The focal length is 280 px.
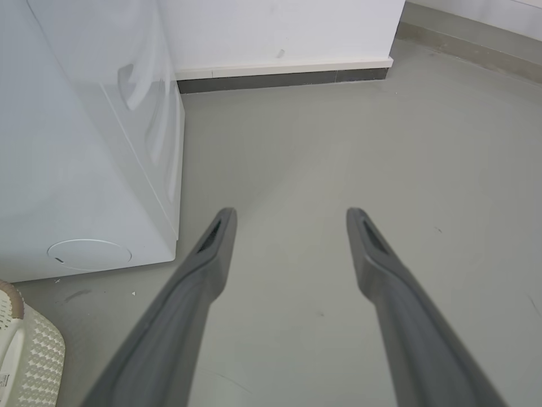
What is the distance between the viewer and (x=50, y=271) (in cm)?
46.9

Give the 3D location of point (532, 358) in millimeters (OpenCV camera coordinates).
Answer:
(441, 262, 427)

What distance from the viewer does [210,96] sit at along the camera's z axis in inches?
34.61

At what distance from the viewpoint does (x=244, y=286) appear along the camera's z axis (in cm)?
51.6

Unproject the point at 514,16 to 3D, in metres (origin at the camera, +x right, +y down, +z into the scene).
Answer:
(1.003, -0.774, 1.039)

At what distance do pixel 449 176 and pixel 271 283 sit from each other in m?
0.520

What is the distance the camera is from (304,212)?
61.1cm

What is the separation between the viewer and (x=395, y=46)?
1.087 metres

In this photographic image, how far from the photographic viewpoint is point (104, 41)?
316 millimetres

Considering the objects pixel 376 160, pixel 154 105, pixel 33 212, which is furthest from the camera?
pixel 376 160

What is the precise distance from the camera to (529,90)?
90.8cm

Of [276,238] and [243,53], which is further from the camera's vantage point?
[243,53]

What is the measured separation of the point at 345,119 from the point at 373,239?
0.777 metres

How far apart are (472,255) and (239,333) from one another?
0.482 metres

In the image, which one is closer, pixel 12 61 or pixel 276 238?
pixel 12 61

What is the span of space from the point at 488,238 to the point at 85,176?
0.724m

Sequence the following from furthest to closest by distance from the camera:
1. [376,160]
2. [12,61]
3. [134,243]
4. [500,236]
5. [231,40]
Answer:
[231,40], [376,160], [500,236], [134,243], [12,61]

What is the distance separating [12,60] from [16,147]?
0.095 metres

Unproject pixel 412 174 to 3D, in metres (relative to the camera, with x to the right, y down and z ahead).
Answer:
(0.355, -0.073, 0.676)

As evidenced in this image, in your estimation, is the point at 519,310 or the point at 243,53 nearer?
the point at 519,310

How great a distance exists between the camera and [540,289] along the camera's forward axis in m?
0.494

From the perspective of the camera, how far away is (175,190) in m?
0.583

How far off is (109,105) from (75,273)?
32.6 cm
